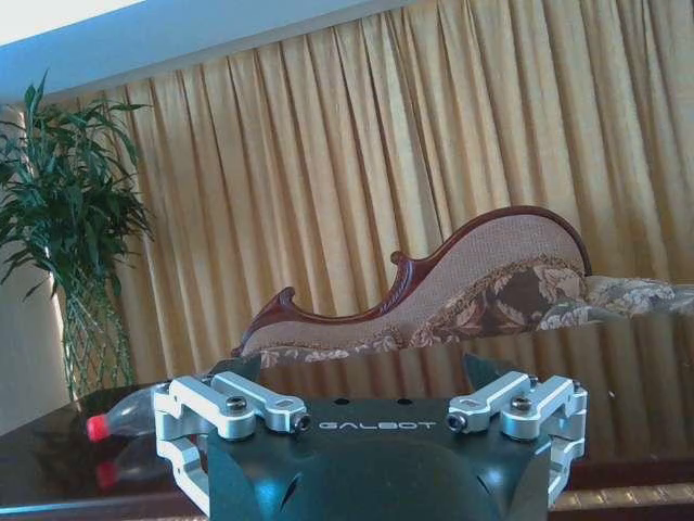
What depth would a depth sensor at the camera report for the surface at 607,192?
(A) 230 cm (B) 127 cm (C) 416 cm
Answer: (A)
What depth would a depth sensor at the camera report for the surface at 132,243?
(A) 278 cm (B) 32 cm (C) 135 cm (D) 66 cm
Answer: (A)
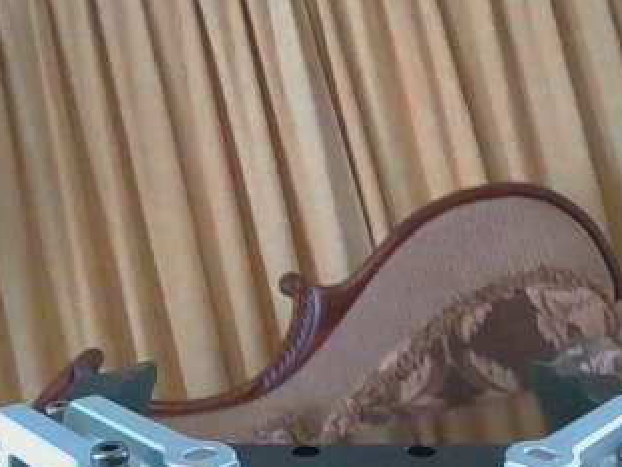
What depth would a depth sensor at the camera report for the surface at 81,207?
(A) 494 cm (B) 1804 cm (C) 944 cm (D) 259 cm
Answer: (D)
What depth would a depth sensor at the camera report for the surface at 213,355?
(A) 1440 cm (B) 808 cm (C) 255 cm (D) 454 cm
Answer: (C)
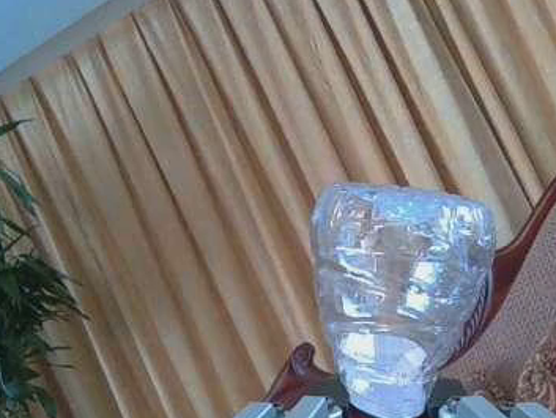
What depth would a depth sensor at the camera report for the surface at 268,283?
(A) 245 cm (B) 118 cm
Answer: (A)
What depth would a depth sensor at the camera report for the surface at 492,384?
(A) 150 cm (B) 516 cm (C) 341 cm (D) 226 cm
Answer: (A)
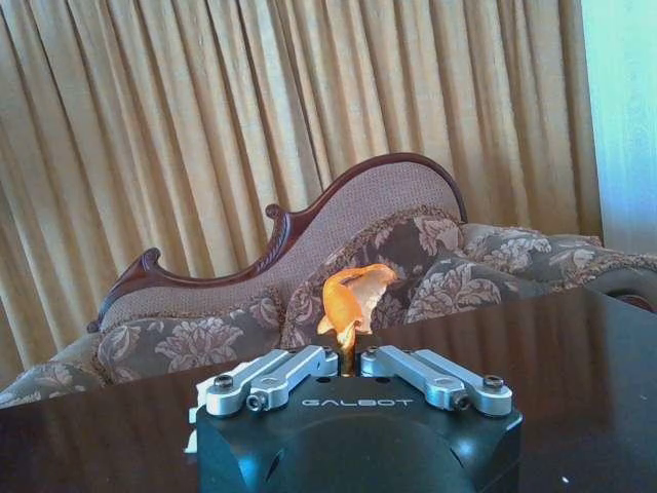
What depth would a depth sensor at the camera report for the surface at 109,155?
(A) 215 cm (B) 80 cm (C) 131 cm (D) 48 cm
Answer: (A)
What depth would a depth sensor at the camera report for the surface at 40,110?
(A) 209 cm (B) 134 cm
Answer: (A)
